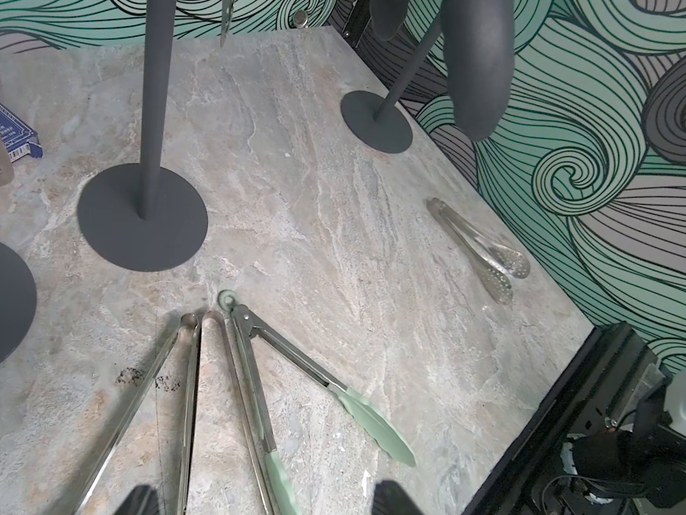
In this picture, how far from the camera is the spot at (x=619, y=254) (millimetres)? A rough figure will do. Number only.
Answer:
714
Distance of the spot at (x=602, y=286) from camera < 340 mm?
Answer:
nope
Give me the range from the camera to the spot at (x=544, y=291). Answer in millimetres. A rough figure will do. Number only.
Answer:
675
distance camera the spot at (x=266, y=205)
Answer in millimetres. A rough figure will do. Number only.
Answer:
487
What's the as-the-crow-flies distance from the spot at (x=266, y=205) to the spot at (x=619, y=254) (millimetres)? A rough figure will do. Number only.
Answer:
586
distance camera the spot at (x=626, y=296)
Answer in millimetres. A rough figure will do. Number only.
Answer:
724
Looking at this photo, what's the depth of the spot at (x=468, y=26) (millimetres)? A rough figure will do. Number only.
Answer:
203
